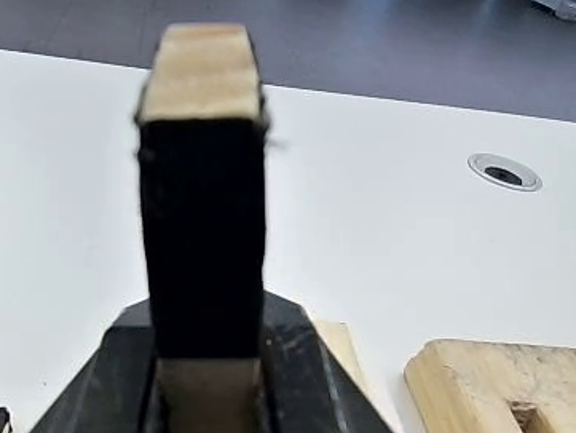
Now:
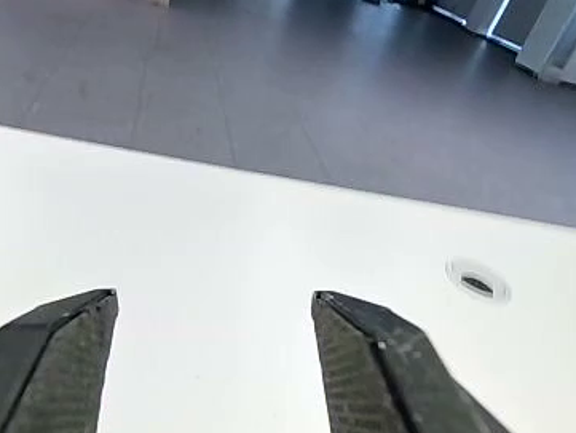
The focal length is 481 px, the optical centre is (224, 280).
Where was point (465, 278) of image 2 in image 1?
[490, 171]
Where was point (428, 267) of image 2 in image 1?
[449, 161]
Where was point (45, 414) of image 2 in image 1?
on the gripper
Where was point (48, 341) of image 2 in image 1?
on the gripper
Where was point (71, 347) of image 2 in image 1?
on the gripper
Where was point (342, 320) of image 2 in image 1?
on the gripper
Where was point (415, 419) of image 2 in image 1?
on the gripper
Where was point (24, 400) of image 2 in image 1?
on the gripper
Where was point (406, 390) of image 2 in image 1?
on the gripper
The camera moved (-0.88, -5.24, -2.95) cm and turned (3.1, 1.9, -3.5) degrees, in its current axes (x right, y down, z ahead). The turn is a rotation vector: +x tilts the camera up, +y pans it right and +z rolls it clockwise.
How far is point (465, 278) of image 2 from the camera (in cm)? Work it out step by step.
In image 1: (490, 171)
Lens distortion: small
Corrected for the turn = (490, 171) rotated by (-3.1, -1.9, 3.5) degrees = (472, 215)
Shift in y = 215 - 278 = -63 px
Pixels from centre = 215 - 280 = -65 px
Depth = (focal length * move down - pixels from centre * move ahead) / shift = (481 * (-5.24) - (-65) * (-2.95)) / (-63) = (-2520.44 - 191.75) / (-63) = -2712.19 / (-63) = 43.1 cm
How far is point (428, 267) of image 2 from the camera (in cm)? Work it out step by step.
In image 1: (449, 161)
Lens distortion: small
Corrected for the turn = (449, 161) rotated by (-3.1, -1.9, 3.5) degrees = (433, 203)
Shift in y = 203 - 267 = -64 px
Pixels from centre = 203 - 280 = -77 px
Depth = (focal length * move down - pixels from centre * move ahead) / shift = (481 * (-5.24) - (-77) * (-2.95)) / (-64) = (-2520.44 - 227.15) / (-64) = -2747.59 / (-64) = 42.9 cm
